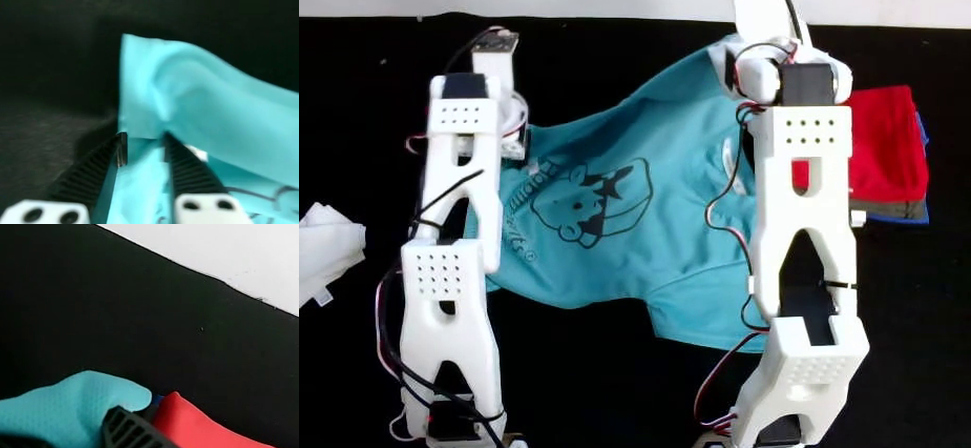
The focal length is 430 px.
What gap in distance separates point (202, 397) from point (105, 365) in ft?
0.268

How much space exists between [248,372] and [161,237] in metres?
0.146

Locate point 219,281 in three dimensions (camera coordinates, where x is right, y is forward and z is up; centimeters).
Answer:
(6.3, 40.1, 5.0)

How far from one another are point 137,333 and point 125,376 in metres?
0.039

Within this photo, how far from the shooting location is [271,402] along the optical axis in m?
0.370

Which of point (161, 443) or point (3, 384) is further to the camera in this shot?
point (3, 384)

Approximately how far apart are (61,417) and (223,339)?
278mm

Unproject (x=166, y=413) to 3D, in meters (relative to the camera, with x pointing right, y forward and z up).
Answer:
(0.011, 0.280, -0.050)

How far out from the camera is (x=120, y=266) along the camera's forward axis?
14.60 inches

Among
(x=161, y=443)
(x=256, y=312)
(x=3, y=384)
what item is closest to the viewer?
(x=161, y=443)

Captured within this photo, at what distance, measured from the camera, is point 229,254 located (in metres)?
0.416

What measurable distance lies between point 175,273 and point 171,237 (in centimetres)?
4.1

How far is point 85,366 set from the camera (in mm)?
325

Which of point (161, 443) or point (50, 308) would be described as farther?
point (50, 308)

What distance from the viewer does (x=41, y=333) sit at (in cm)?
32.3

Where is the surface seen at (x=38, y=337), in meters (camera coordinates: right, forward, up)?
(-0.084, 0.321, -0.001)

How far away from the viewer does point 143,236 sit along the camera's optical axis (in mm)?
405

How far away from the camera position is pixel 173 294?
0.378 m

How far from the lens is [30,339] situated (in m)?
0.318

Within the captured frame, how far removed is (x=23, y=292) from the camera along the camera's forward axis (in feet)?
1.082

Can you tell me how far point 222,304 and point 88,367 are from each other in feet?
0.456

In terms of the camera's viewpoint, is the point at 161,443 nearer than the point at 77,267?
Yes

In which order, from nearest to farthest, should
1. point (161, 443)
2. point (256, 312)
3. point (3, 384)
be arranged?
point (161, 443)
point (3, 384)
point (256, 312)
